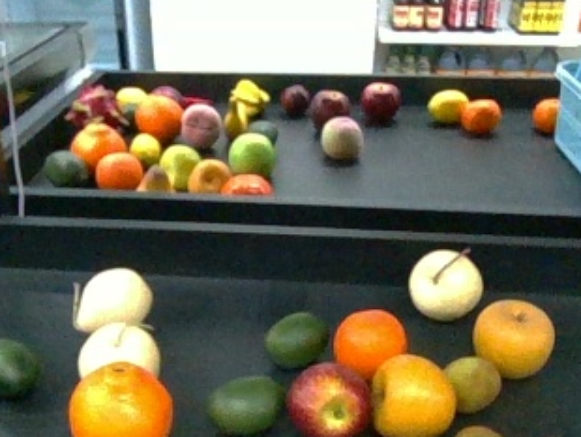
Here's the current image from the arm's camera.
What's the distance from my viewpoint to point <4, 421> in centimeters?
Approximately 74.0 centimetres.
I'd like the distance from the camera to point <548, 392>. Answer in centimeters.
Approximately 79.7 centimetres.
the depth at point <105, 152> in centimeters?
Approximately 145.5 centimetres.
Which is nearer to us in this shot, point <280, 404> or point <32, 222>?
Point <280, 404>.
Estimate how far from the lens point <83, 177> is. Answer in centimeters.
Approximately 138.3 centimetres.
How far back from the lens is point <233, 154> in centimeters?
Approximately 143.5 centimetres.
